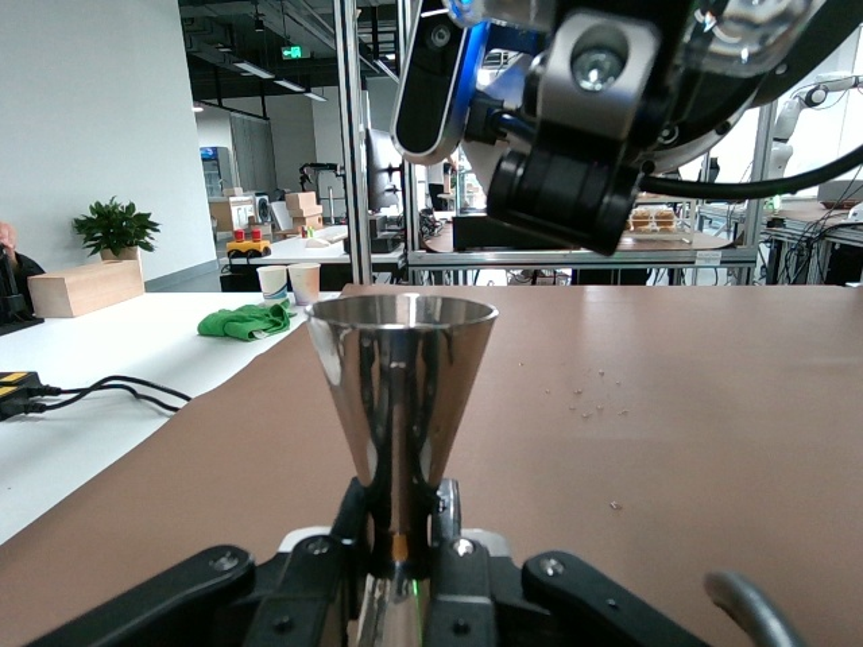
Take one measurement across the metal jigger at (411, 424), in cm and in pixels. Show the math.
True size ≈ 7.2 cm
Edges: (401, 294), (423, 580)
Size in the image = √((423 − 401)² + (580 − 294)²) = 287 px
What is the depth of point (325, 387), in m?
0.69
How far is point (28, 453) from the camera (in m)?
0.56
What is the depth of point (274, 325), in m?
0.99
